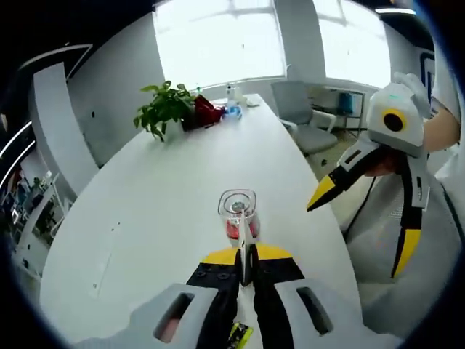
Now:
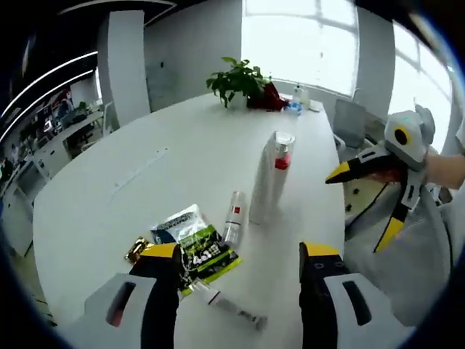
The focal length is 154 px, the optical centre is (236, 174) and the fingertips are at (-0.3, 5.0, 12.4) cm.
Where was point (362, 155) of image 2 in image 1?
[346, 160]
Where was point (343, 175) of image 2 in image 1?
[327, 195]
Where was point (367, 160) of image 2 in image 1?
[353, 165]
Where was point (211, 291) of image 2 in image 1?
out of view
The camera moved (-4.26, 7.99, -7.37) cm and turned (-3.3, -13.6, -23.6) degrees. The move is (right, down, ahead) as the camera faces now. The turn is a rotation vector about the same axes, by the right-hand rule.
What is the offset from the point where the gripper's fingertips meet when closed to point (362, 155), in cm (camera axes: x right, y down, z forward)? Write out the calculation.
In image 1: (346, 160)
Lens distortion: too large to triangulate
Estimated depth: about 18.5 cm
Right of the camera: about 20.5 cm
Down from the camera: about -3.0 cm
Offset = (right, down, depth) - fingertips = (20.5, -3.0, 18.5) - (-0.3, 5.0, 12.4) = (20.8, -8.0, 6.1) cm
Would the fingertips close on that exact spot? no
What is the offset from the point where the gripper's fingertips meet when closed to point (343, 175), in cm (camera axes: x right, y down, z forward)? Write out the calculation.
In image 1: (327, 195)
Lens distortion: too large to triangulate
Estimated depth: about 20.0 cm
Right of the camera: about 16.9 cm
Down from the camera: about 0.2 cm
Offset = (right, down, depth) - fingertips = (16.9, 0.2, 20.0) - (-0.3, 5.0, 12.4) = (17.2, -4.8, 7.6) cm
Would the fingertips close on that exact spot? no
